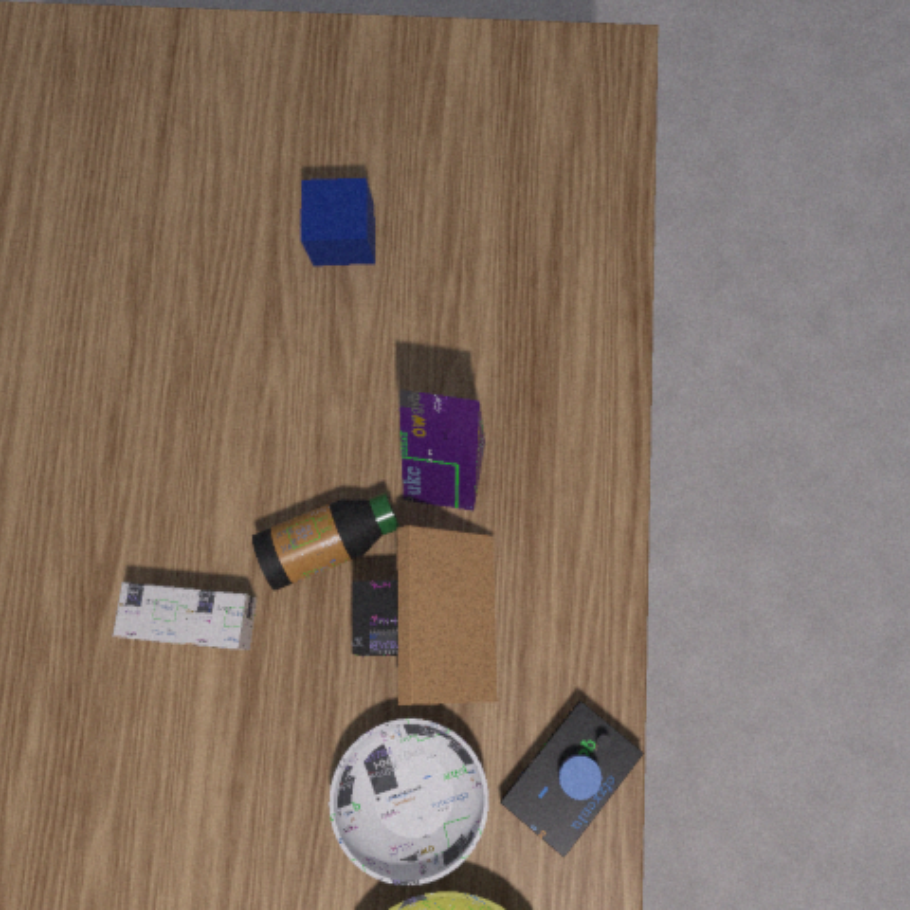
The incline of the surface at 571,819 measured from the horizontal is 0°.
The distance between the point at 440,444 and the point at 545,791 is 25.8 centimetres.
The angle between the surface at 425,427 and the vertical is 25°.
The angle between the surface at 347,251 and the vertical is 0°.
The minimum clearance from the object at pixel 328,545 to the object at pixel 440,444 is 1.2 centimetres.
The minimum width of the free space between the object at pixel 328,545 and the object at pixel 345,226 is 19.5 centimetres.
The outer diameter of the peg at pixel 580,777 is 2.9 centimetres.
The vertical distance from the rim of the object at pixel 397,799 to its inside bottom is 3.6 centimetres.
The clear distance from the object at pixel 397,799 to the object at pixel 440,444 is 16.3 centimetres.
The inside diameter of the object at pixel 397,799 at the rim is 10.6 centimetres.
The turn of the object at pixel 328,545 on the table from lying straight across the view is 22°.
